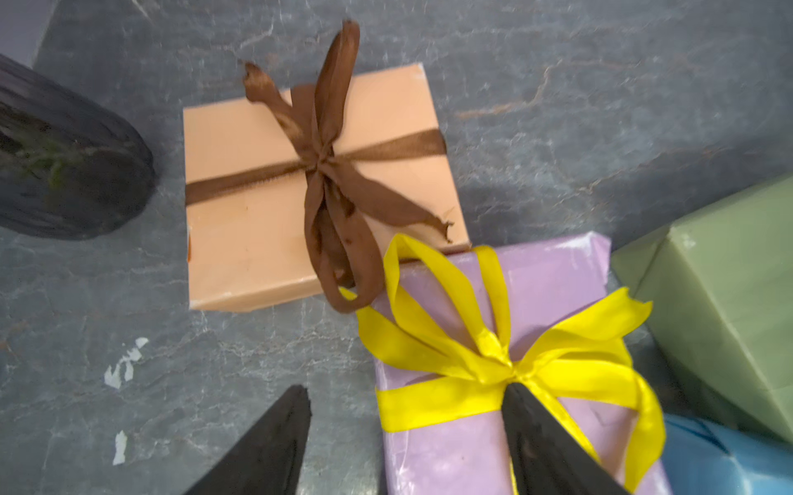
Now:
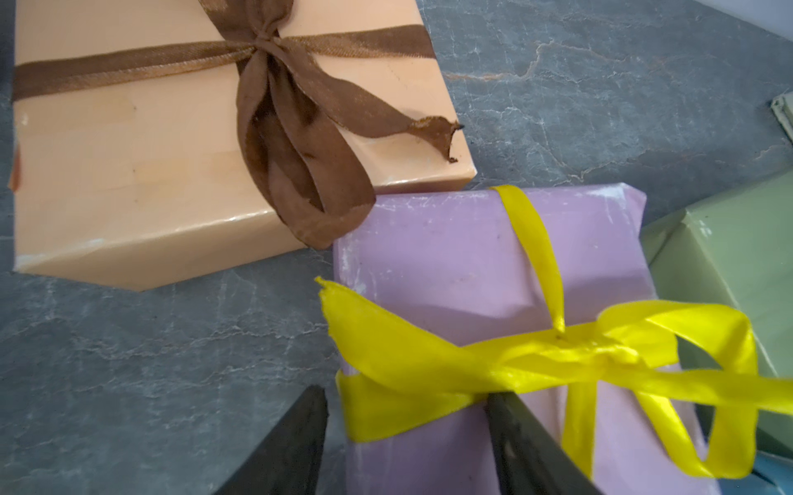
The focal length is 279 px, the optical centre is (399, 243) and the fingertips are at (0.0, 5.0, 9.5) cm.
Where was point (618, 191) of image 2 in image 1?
[585, 240]
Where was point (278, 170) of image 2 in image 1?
[327, 252]
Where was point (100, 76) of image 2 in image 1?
[229, 189]
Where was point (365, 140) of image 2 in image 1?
[387, 226]
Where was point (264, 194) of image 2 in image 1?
[317, 271]
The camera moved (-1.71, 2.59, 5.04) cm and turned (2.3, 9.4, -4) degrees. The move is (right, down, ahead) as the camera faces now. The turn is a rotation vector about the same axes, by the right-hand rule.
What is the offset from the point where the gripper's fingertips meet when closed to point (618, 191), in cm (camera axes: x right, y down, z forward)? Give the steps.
Same point in image 1: (585, 240)
Lens distortion: small
With the camera's turn undone = (585, 240) rotated by (-2.3, -9.4, 4) degrees = (525, 261)
Shift in x = 525 − 618 = -93 px
Pixels from centre = 525 − 399 = 126 px
Depth = (focal length × move right − pixels from centre × move ahead) ÷ shift = (279 × (-1.71) − 126 × 5.04) ÷ (-93) = (-477.09 − 635.04) ÷ (-93) = -1112.13 ÷ (-93) = 12.0 cm
Right of the camera = (x − centre x) × depth ÷ focal length = (618 − 399) × 12.0 ÷ 279 = 9.4 cm
Down from the camera = (y − centre y) × depth ÷ focal length = (191 − 243) × 12.0 ÷ 279 = -2.2 cm
From the fingertips = (right, down, depth) − fingertips = (9.4, -2.2, 12.0) − (0.0, 5.0, 9.5) = (9.4, -7.2, 2.5) cm
Between the fingers? no
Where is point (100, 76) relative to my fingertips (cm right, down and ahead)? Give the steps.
Same point in image 1: (229, 189)
Lens distortion: small
With the camera's turn undone = (229, 189) rotated by (-2.3, -9.4, 4) degrees = (165, 180)
Shift in y = 180 − 76 = 104 px
Pixels from centre = 180 − 243 = -63 px
Depth = (focal length × move down − pixels from centre × move ahead) ÷ shift = (279 × 2.59 − (-63) × 5.04) ÷ 104 = (722.61 − (-317.52)) ÷ 104 = 1040.13 ÷ 104 = 10.0 cm
Right of the camera ≈ -10.8 cm
Down from the camera ≈ -5.6 cm
From the fingertips = (right, down, depth) − fingertips = (-10.8, -5.6, 10.0) − (0.0, 5.0, 9.5) = (-10.8, -10.6, 0.5) cm
Between the fingers? no
